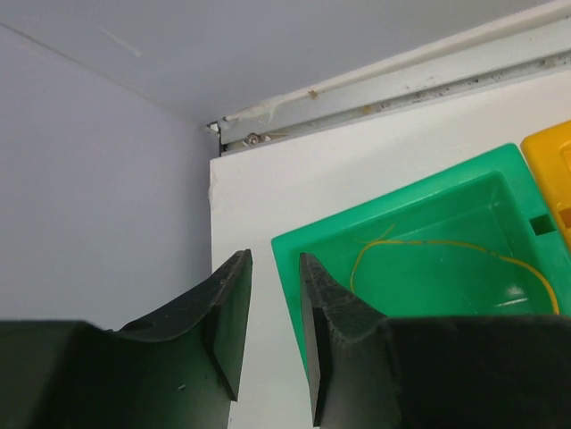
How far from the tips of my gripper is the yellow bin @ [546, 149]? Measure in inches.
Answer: 4.5 inches
